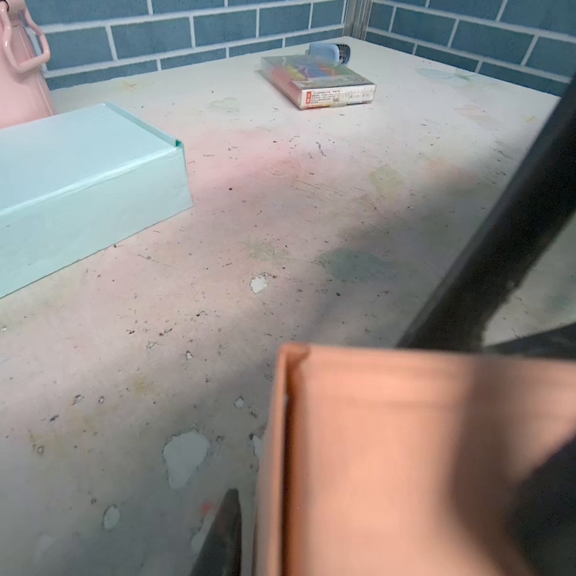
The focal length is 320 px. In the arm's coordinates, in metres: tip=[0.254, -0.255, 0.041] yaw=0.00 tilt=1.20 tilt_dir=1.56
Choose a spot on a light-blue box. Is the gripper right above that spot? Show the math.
Light-blue box: pixel (5, 202)
Going straight down, the gripper lands at: (256, 530)
Offset right in the image ~ -0.137 m
Offset up in the image ~ 0.133 m
Image right, in the arm's axes = (cos(yaw), sin(yaw)) = (cos(0.00), sin(0.00)) = (1.000, 0.000)
Image up, in the arm's axes = (-sin(yaw), cos(yaw)) = (0.000, 1.000)
Move = offset right * image right + offset up * image up = -0.137 * (1.000, 0.000) + 0.133 * (0.000, 1.000) = (-0.137, 0.133) m
Target = tip + move = (0.254, -0.255) + (-0.137, 0.133) = (0.117, -0.122) m
Distance to move = sqrt((-0.137)**2 + 0.133**2) = 0.191 m
Lined up (within 0.02 m)? 0.191 >= 0.02, so no
